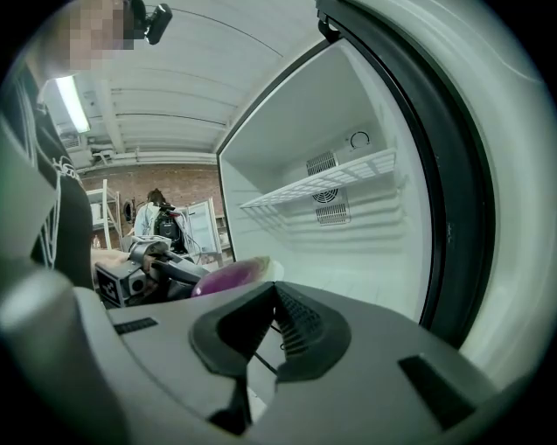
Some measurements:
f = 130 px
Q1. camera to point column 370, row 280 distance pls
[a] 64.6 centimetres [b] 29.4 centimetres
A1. [b]

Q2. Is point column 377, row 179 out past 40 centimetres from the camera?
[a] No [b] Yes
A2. [a]

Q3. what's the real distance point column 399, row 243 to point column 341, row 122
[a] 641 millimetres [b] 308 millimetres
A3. [b]

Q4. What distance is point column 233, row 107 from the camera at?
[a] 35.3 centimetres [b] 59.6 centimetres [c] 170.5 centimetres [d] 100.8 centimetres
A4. [c]

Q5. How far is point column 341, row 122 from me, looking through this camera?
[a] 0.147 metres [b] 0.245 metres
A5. [b]

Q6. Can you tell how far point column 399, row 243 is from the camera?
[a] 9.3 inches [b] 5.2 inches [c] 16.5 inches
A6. [a]

